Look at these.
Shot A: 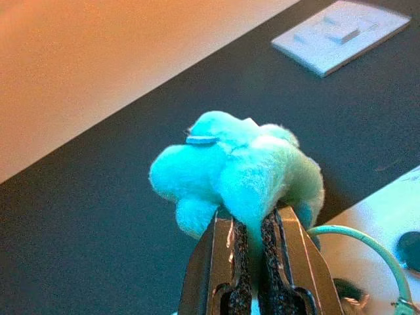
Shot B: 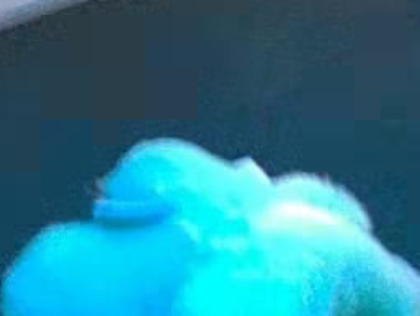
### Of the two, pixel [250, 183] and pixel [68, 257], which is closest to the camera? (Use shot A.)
Closer: pixel [250, 183]

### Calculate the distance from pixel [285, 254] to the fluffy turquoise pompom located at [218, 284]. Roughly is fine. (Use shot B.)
Roughly 11 millimetres in a straight line.

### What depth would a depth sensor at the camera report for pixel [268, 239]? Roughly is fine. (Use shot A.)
Its depth is about 77 millimetres.

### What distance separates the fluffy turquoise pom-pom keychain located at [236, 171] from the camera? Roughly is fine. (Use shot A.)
It's 91 millimetres away.

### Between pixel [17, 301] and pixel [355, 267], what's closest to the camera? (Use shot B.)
Looks like pixel [355, 267].

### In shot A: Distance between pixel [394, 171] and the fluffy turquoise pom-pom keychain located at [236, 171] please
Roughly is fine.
Estimated: 130 millimetres.

